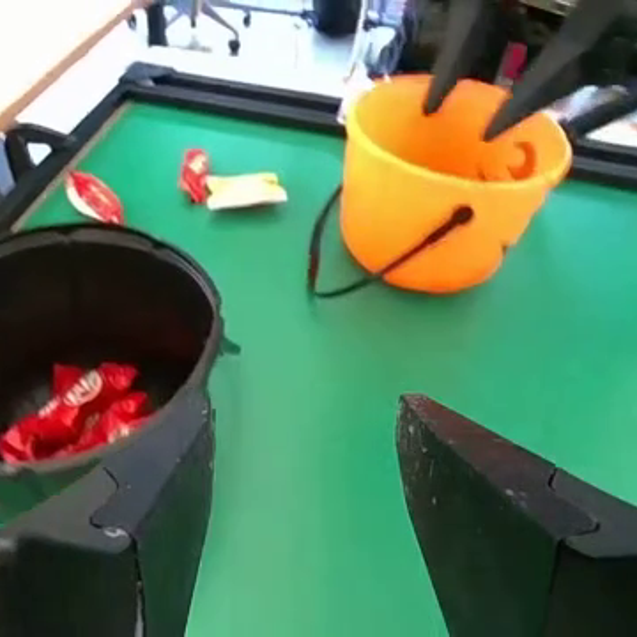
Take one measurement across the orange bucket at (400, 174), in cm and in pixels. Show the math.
True size ≈ 15.4 cm
Edge pixels: (344, 176), (547, 194)
Size in the image = √((547 − 344)² + (194 − 176)²) = 204 px
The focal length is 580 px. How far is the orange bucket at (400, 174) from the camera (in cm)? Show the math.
Depth = focal length × true size ÷ size in the image = 580 × 15.4 ÷ 204 = 43.8 cm
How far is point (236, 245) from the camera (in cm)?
55.9
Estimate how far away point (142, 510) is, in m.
0.064
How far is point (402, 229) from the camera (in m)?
0.455
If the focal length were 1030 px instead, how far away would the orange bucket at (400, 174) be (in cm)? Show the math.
Depth = focal length × true size ÷ size in the image = 1030 × 15.4 ÷ 204 = 77.8 cm
